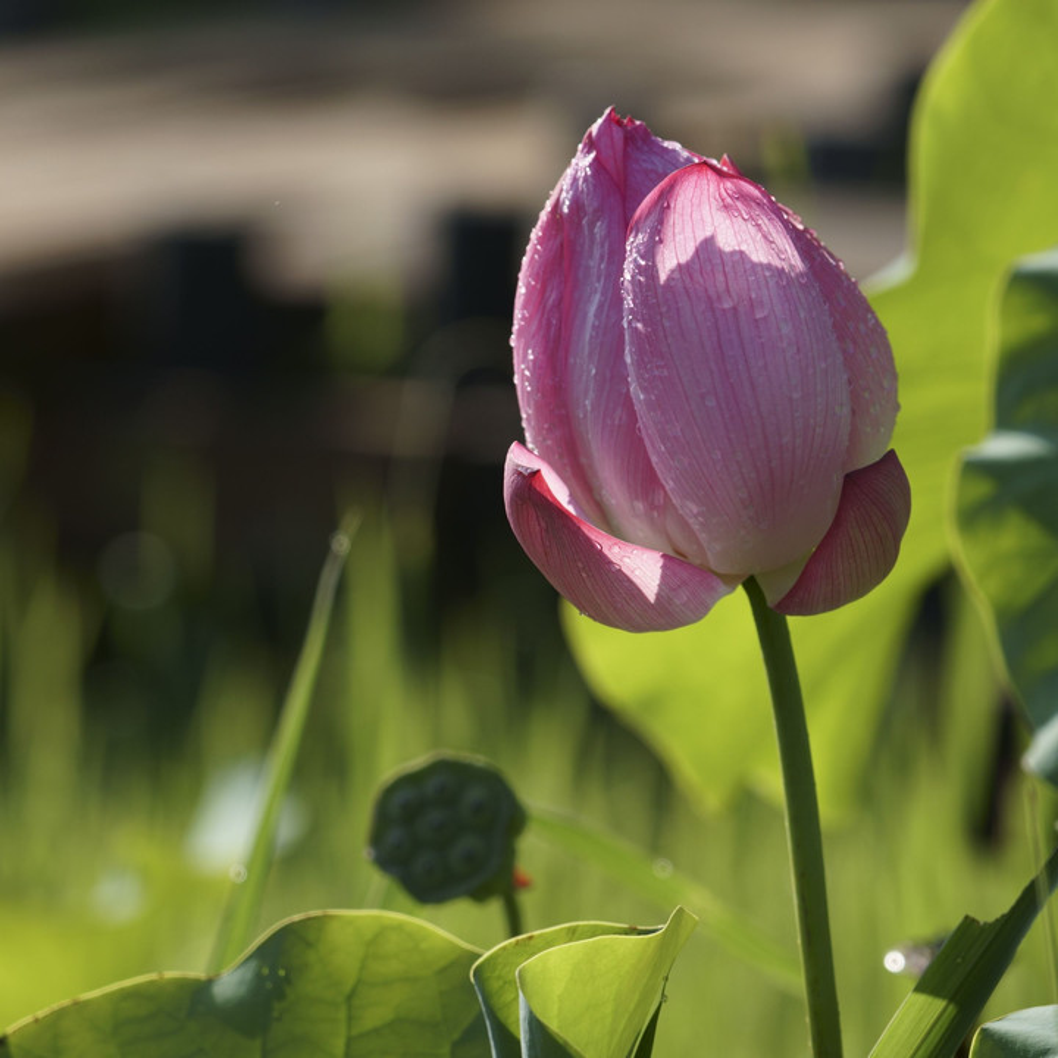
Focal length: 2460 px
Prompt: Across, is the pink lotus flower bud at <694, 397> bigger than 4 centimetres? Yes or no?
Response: Yes

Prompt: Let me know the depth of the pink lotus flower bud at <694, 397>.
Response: Around 60.9 centimetres

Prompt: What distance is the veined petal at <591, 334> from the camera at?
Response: Around 63.7 centimetres

